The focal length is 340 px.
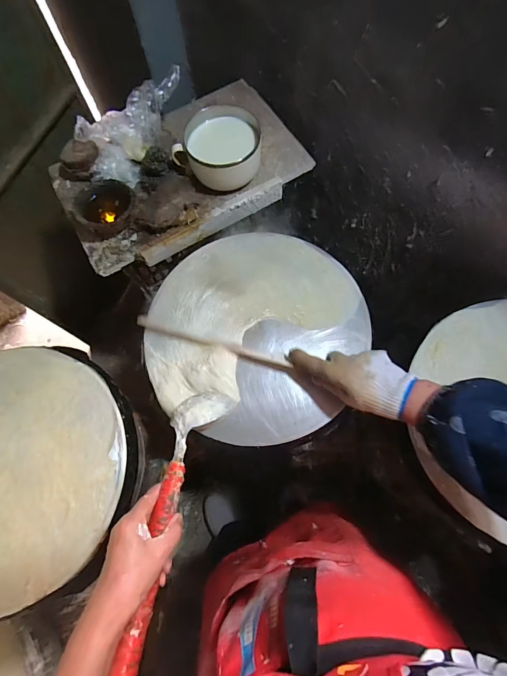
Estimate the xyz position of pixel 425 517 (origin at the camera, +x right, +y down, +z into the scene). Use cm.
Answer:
(64.0, 67.3, 125.3)

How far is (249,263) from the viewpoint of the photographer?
2.072 ft

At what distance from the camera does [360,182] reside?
0.843 metres

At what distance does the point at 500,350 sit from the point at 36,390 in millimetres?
788

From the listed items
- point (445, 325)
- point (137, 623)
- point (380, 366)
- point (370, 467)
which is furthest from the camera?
point (370, 467)

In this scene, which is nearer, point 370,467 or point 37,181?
point 370,467

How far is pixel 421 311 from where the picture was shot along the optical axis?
1.068 meters

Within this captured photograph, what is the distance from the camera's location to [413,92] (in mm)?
624

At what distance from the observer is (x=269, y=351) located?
568 millimetres

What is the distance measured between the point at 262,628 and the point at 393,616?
0.473 feet

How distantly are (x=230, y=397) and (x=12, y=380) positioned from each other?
1.243 ft

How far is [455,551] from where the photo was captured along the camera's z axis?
1165 millimetres

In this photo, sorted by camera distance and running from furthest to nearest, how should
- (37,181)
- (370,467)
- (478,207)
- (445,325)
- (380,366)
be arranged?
(37,181)
(370,467)
(478,207)
(445,325)
(380,366)

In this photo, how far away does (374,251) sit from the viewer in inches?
39.20

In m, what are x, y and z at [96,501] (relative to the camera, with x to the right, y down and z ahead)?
(-0.239, 0.249, 0.505)

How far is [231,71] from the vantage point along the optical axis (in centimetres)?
84.9

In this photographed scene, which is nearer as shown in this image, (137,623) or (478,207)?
(137,623)

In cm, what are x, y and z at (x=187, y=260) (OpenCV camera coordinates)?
(-12.8, -15.0, 66.5)

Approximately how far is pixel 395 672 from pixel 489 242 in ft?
2.593

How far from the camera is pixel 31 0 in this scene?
2.812ft

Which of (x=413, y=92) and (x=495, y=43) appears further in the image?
(x=413, y=92)

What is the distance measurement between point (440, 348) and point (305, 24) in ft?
2.130

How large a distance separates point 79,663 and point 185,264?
22.51 inches
